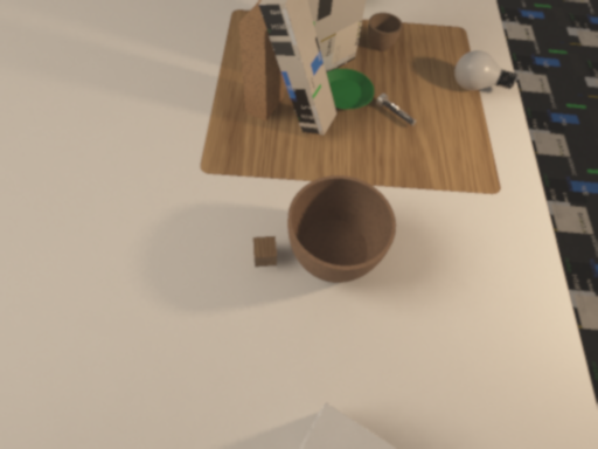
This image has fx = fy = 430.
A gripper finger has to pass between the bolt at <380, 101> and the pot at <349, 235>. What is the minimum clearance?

7.0 in

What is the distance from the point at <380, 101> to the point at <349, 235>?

8.9 in

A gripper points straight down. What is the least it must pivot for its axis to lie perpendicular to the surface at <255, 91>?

90 degrees

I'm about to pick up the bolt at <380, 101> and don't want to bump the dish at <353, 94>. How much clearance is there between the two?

0.3 in

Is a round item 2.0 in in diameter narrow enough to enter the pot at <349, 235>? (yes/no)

Yes

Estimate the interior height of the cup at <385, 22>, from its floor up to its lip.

1.5 in

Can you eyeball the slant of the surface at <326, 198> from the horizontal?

79 degrees

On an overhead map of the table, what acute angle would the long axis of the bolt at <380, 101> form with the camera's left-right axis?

46 degrees

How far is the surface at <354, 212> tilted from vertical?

17 degrees

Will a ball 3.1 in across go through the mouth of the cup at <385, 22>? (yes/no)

No

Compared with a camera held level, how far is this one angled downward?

60 degrees

